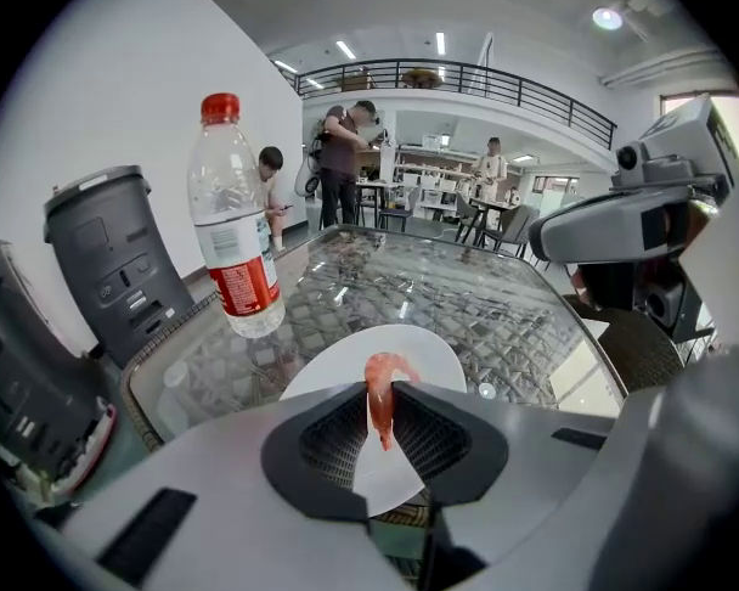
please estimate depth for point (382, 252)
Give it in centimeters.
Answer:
I'd estimate 42.2 cm.
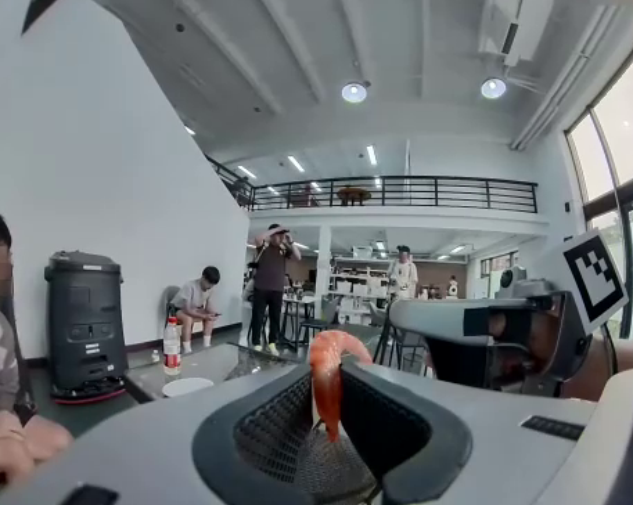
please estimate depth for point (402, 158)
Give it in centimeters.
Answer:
I'd estimate 578.8 cm.
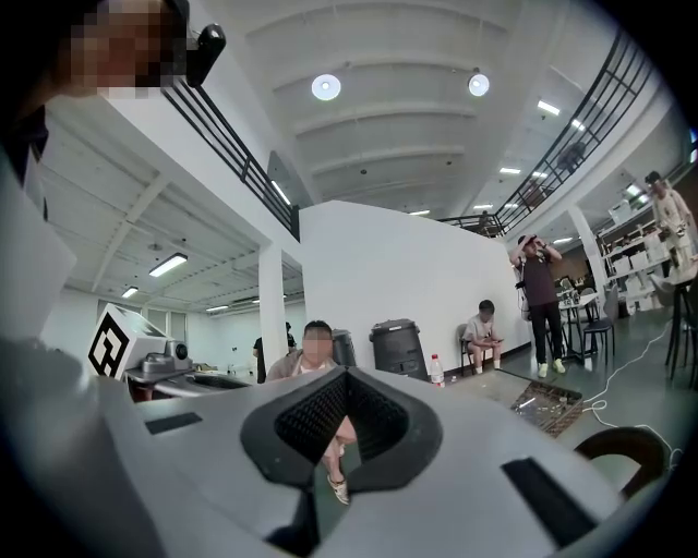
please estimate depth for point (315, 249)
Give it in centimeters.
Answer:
I'd estimate 285.7 cm.
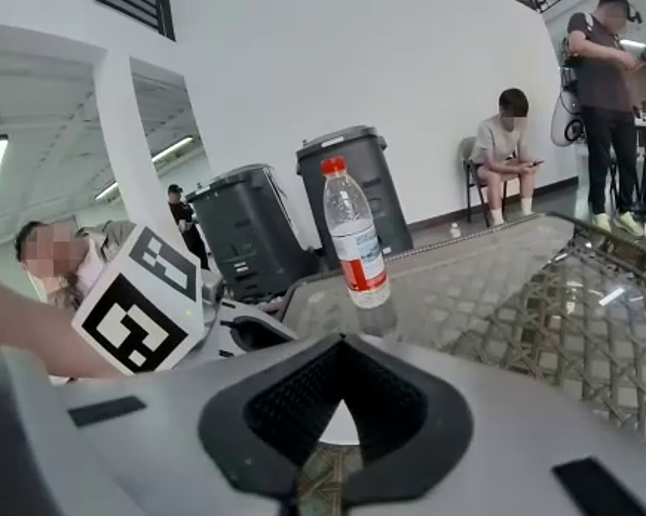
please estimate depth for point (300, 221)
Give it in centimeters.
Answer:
I'd estimate 212.4 cm.
